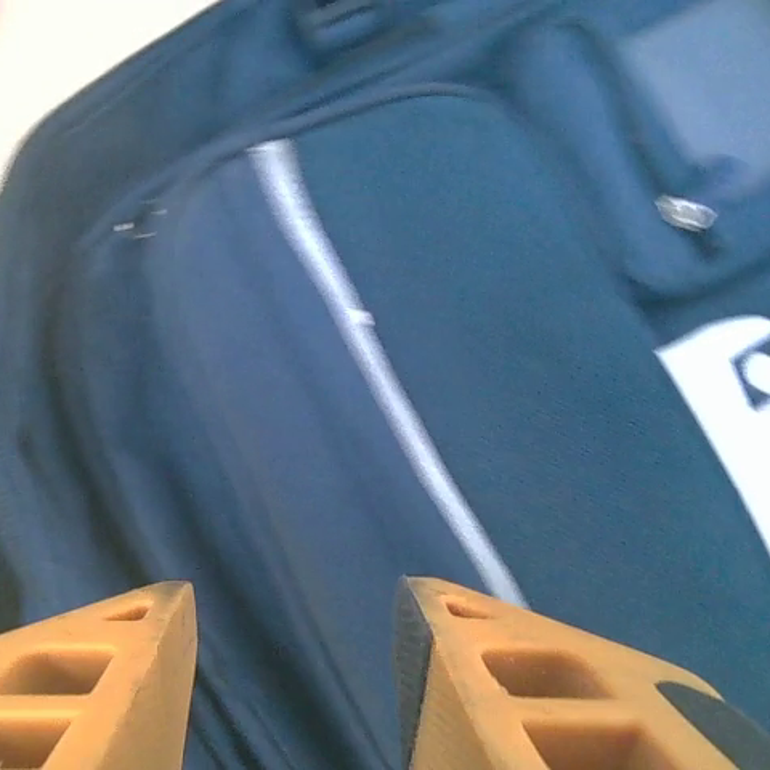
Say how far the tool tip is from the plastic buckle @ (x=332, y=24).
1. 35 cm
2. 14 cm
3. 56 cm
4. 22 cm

4

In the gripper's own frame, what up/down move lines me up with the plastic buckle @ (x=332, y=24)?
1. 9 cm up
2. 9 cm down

1

